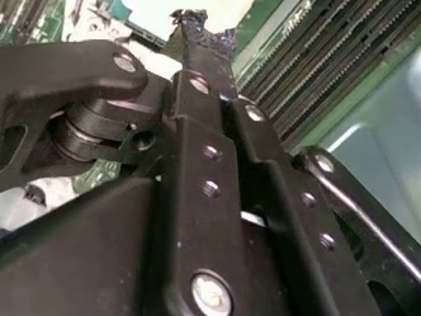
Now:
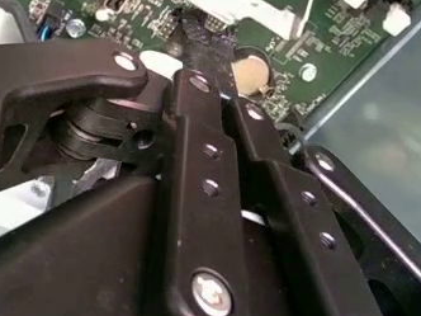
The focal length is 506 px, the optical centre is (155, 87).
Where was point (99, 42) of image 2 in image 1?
on the gripper
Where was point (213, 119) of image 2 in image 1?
on the gripper
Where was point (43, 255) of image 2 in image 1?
on the gripper
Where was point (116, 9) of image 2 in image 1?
hidden
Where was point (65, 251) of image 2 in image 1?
on the gripper
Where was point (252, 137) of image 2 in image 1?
on the gripper
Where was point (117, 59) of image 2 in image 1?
on the gripper
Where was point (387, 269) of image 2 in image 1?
on the gripper
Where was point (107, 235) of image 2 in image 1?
on the gripper
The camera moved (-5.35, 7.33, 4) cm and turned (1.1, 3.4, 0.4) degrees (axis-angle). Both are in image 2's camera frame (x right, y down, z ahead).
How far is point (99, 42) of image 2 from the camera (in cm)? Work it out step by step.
Same point in image 1: it moves with the camera, so can't triangulate
Depth by eye ≈ 11.8 cm
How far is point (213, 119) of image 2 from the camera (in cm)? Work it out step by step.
Same point in image 1: it moves with the camera, so can't triangulate
Depth by eye ≈ 11.1 cm
